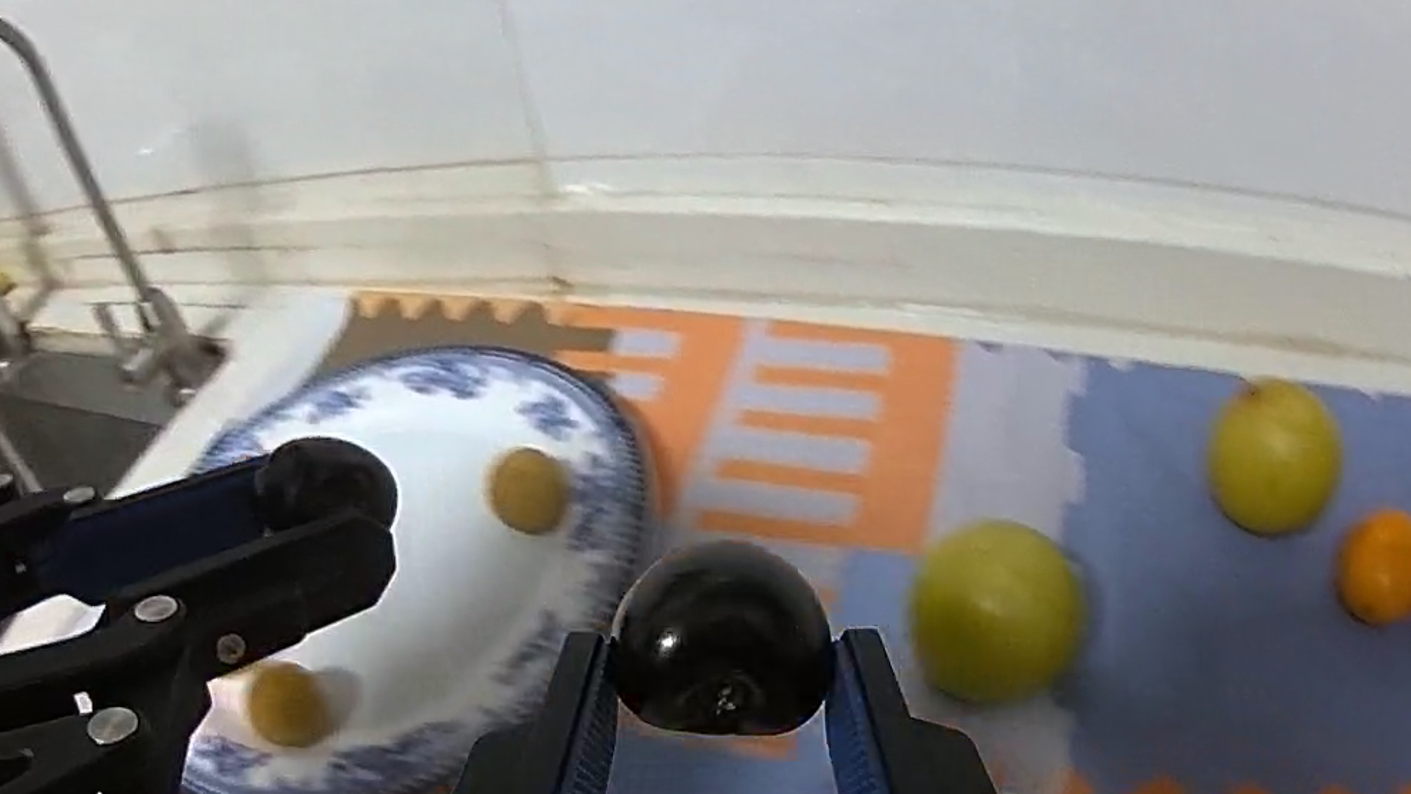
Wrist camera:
> An arrow drawn on the photo from the orange at pixel x=1383, y=555 to the green fruit at pixel x=994, y=586 points which way horizontally, right or left?
Left.
> If the green fruit at pixel x=994, y=586 were nudged slightly to the right from the camera's view, would the green fruit at pixel x=994, y=586 and the orange at pixel x=1383, y=555 end up closer together or further apart?
Closer together.
> Towing the orange at pixel x=1383, y=555 and the dark fruit at pixel x=719, y=638 away from the lens together, is the orange at pixel x=1383, y=555 the trailing one?
No.
